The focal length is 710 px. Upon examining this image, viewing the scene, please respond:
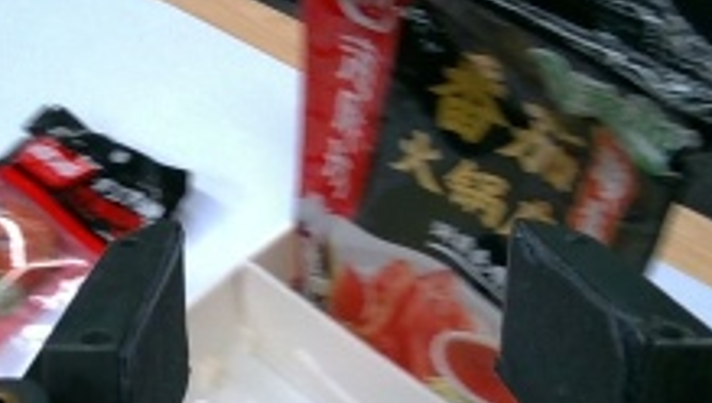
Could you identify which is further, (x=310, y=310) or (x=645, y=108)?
(x=310, y=310)

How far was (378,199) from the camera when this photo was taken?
0.235 m

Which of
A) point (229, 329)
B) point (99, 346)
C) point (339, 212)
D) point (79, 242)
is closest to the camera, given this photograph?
point (99, 346)

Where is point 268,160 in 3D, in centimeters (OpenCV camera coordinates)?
(-5.2, -2.3, 41.1)

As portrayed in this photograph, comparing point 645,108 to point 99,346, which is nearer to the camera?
point 99,346

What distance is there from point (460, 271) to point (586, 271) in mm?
132

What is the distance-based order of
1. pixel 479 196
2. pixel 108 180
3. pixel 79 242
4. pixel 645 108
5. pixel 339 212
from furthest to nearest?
pixel 108 180 → pixel 79 242 → pixel 339 212 → pixel 479 196 → pixel 645 108

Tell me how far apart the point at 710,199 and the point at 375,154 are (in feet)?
4.683

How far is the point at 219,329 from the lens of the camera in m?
0.287

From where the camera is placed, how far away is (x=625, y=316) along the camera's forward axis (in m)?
0.075

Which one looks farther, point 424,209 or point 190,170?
point 190,170

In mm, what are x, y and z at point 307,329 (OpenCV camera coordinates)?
(-20, 50, 272)

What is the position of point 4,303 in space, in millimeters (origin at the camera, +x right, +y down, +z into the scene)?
(-159, 46, 303)

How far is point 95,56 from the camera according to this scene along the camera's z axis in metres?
0.469

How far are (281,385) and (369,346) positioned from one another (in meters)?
0.060

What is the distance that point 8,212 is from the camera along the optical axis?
333mm

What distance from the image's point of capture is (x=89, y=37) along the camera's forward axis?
0.485m

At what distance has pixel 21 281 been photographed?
1.019ft

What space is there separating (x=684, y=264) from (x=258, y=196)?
23.2 cm

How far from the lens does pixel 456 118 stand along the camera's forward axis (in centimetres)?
19.9

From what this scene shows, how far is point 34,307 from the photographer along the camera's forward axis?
1.021ft

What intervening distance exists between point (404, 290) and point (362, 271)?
21 mm

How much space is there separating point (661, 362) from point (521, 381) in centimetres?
2.7
